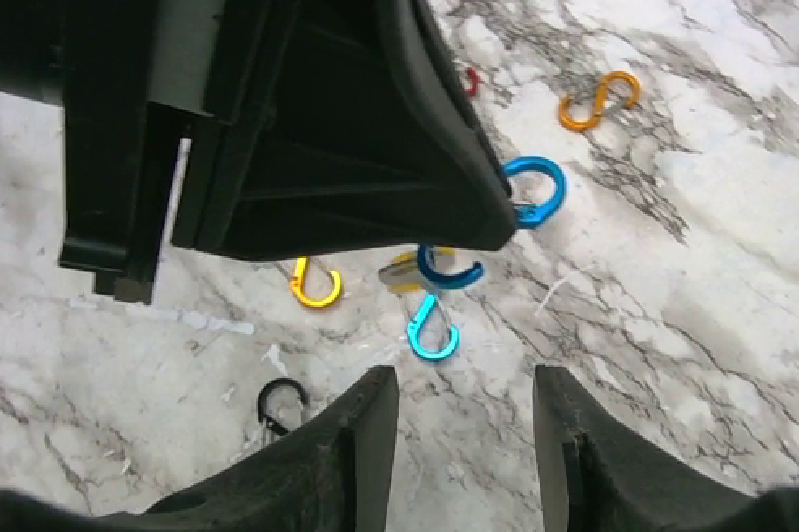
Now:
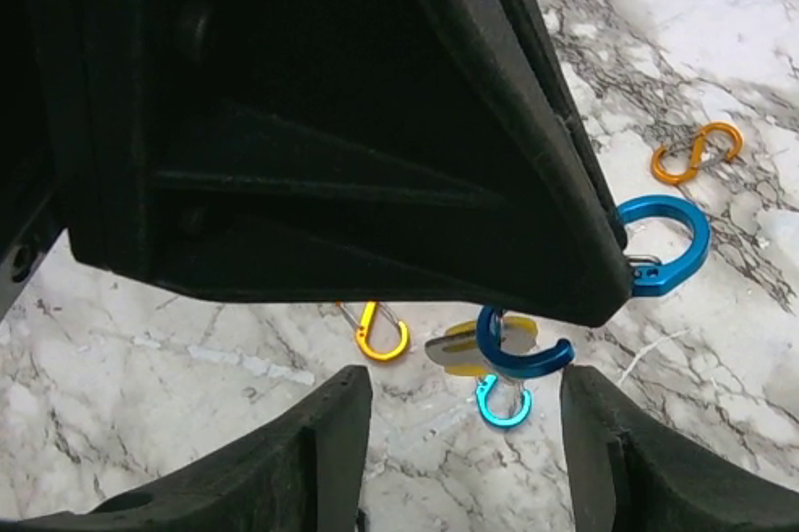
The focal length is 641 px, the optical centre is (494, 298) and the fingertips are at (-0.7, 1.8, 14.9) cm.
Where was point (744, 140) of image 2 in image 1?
[642, 87]
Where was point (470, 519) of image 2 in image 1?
[409, 443]
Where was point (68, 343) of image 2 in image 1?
[0, 310]
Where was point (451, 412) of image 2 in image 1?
[385, 350]
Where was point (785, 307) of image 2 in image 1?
[679, 239]
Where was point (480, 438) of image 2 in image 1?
[413, 372]
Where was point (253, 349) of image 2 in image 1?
[191, 304]
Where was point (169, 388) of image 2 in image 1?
[110, 347]
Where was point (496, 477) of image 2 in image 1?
[430, 405]
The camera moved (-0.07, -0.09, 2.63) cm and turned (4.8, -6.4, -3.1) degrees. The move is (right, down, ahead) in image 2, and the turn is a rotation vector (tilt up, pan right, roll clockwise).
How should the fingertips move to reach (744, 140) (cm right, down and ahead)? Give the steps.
Match in image 1: (642, 87)
Lens distortion: small
With the camera's turn undone = (642, 87) rotated by (-4.8, 6.4, 3.1) degrees = (725, 149)
Shift in x = 725 - 744 = -19 px
Pixels from centre = 725 - 494 = 231 px
Depth = (focal length · move right - pixels from centre · move ahead) / shift = (641 · (-0.07) - 231 · 2.63) / (-19) = (-44.87 - 607.53) / (-19) = -652.4 / (-19) = 34.3 cm
Right of the camera ≈ 13.6 cm
Down from the camera ≈ -8.5 cm
From the fingertips = (right, down, depth) - fingertips = (13.6, -8.5, 34.3) - (-0.7, 1.8, 14.9) = (14.3, -10.3, 19.4) cm
Would the fingertips close on that exact spot? no
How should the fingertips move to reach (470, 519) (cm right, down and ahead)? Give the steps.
Match in image 1: (409, 443)
Lens distortion: small
With the camera's turn undone = (409, 443) rotated by (-4.8, 6.4, 3.1) degrees = (471, 496)
Shift in y = 496 - 519 = -23 px
Pixels from centre = 496 - 298 = 198 px
Depth = (focal length · move down - pixels from centre · move ahead) / shift = (641 · (-0.09) - 198 · 2.63) / (-23) = (-57.69 - 520.74) / (-23) = -578.43 / (-23) = 25.1 cm
Right of the camera = (x - centre x) · depth / focal length = (470 - 494) · 25.1 / 641 = -0.9 cm
Down from the camera = (y - centre y) · depth / focal length = (519 - 298) · 25.1 / 641 = 8.7 cm
From the fingertips = (right, down, depth) - fingertips = (-0.9, 8.7, 25.1) - (-0.7, 1.8, 14.9) = (-0.2, 6.9, 10.2) cm
Would the fingertips close on that exact spot? no
